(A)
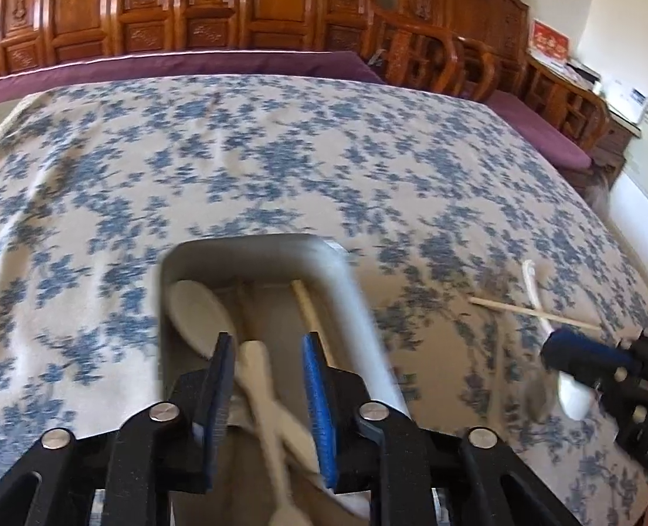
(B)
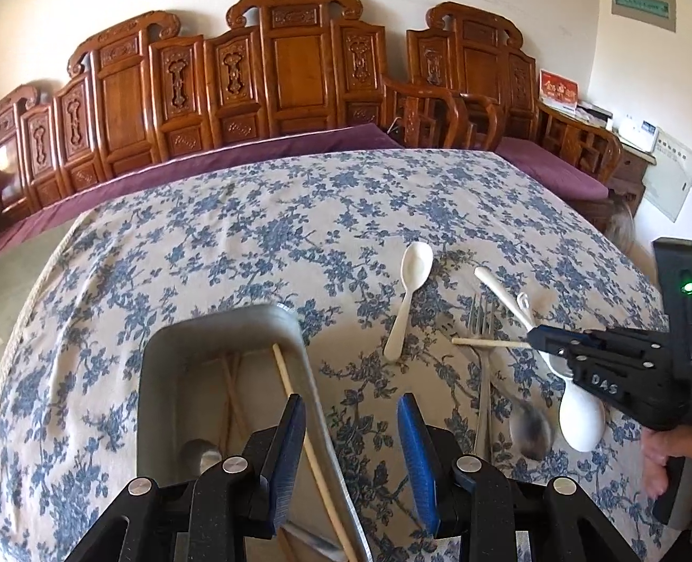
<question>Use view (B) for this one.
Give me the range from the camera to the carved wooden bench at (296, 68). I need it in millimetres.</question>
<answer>1058 millimeters</answer>
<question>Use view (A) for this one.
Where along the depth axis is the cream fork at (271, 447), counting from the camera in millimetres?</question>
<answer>186 millimeters</answer>
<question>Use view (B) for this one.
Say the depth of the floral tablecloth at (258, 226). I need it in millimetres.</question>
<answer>431 millimeters</answer>
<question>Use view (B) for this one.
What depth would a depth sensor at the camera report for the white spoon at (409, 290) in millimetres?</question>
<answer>326 millimeters</answer>
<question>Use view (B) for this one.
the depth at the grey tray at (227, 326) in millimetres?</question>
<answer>243 millimeters</answer>
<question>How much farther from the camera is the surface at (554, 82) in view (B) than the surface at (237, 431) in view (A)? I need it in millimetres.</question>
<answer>1024 millimeters</answer>
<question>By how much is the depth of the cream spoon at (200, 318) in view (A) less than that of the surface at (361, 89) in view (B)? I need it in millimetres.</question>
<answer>923 millimeters</answer>
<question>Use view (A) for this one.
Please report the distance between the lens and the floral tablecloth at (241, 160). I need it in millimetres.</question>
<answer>387 millimeters</answer>
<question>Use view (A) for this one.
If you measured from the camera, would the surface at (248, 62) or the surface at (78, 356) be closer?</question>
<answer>the surface at (78, 356)</answer>
